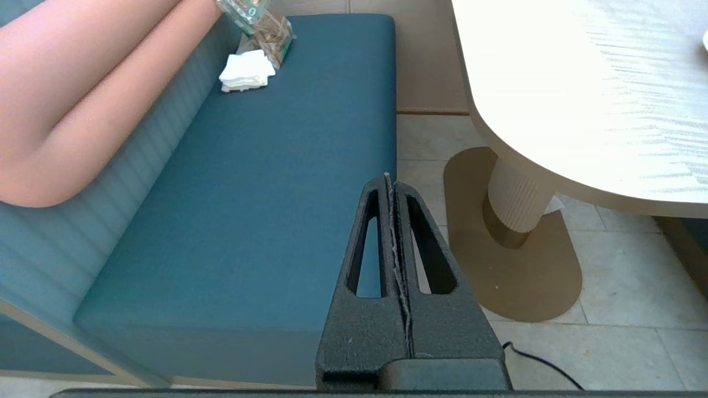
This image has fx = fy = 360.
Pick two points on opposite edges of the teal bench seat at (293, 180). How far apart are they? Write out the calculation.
Physical size ≈ 127.4 cm
Edges: (177, 375), (391, 19)
Size in pixels = √((391 − 177)² + (375 − 19)²) = 415 px
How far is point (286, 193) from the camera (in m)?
0.745
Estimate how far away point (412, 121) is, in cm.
160.4
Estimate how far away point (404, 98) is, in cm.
163.6
